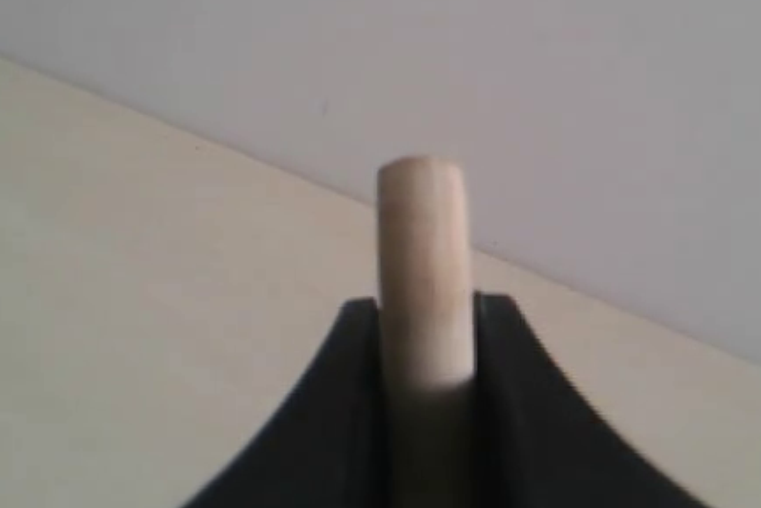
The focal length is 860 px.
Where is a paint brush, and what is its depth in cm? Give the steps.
Pixel: (423, 247)
Opposite edges: (382, 376), (474, 373)
Size in pixels = √((474 - 382)² + (376 - 373)²) = 92 px
Real size ≈ 1.0 cm
Depth = focal length · real size / size in pixels = 860 · 1.0 / 92 = 9.3 cm
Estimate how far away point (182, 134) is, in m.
0.470
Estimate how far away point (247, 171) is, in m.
0.459
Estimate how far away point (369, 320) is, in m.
0.107
